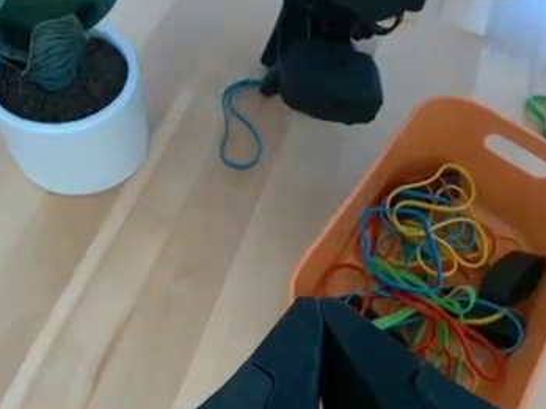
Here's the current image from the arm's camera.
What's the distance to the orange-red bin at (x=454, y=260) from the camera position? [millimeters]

346 mm

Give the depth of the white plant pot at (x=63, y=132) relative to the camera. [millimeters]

298 mm

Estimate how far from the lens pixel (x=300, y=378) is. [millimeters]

68 mm

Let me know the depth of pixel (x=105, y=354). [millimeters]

304 mm

